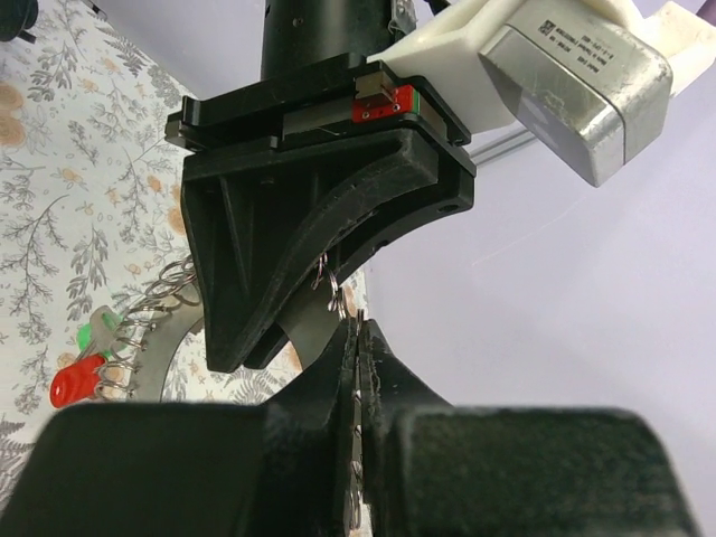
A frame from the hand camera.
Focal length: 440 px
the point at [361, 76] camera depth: 0.125 m
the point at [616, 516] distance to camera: 0.029 m
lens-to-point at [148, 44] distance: 0.674 m
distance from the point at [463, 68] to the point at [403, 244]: 0.864 m
